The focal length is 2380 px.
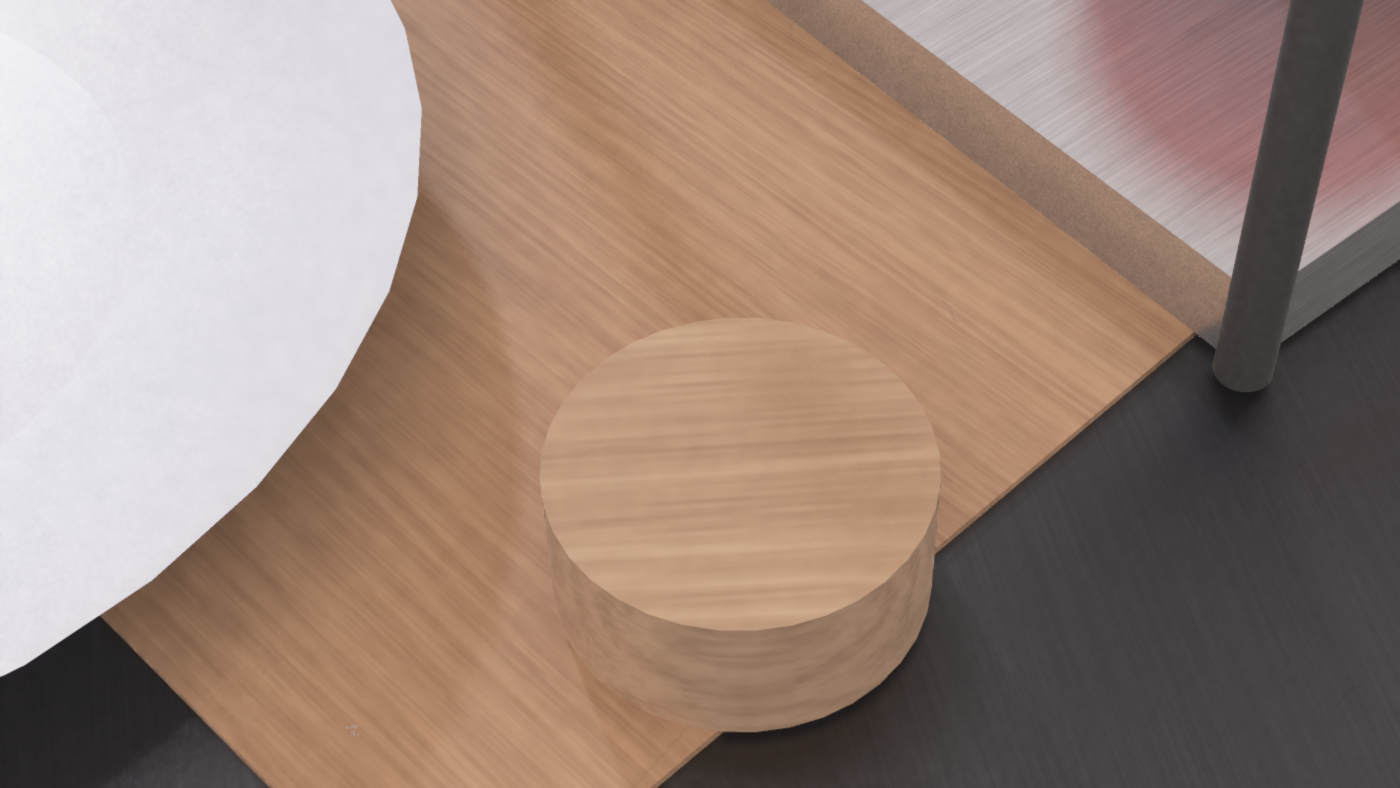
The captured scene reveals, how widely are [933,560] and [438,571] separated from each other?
0.211 ft

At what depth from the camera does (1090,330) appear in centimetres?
33.5

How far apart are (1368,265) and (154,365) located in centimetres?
16.9

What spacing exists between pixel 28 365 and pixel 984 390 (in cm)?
13.2

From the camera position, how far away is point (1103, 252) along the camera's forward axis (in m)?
0.342

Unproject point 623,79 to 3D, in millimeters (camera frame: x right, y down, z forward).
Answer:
(-12, -49, 371)

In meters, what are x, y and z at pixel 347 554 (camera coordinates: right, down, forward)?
(-0.046, 0.021, 0.312)

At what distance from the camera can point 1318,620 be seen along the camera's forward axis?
0.304m

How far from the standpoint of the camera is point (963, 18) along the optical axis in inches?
14.05

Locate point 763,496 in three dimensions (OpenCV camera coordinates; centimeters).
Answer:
(0.8, 1.2, 29.0)

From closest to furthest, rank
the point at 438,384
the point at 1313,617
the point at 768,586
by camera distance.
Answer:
the point at 768,586, the point at 1313,617, the point at 438,384

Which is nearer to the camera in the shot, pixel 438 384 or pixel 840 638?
pixel 840 638

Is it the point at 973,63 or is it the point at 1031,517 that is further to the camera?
the point at 973,63

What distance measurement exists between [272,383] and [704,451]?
0.059 meters

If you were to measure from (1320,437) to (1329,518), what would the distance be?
1.4 cm

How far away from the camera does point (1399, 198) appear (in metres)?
0.330

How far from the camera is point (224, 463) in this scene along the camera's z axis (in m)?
0.299

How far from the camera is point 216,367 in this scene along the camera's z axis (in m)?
0.316

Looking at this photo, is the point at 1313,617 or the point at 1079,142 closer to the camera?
the point at 1313,617

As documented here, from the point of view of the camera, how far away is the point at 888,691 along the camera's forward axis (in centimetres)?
29.8

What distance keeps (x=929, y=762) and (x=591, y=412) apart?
6.0 cm

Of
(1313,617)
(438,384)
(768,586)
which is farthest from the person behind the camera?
(438,384)

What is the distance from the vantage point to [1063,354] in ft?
1.090
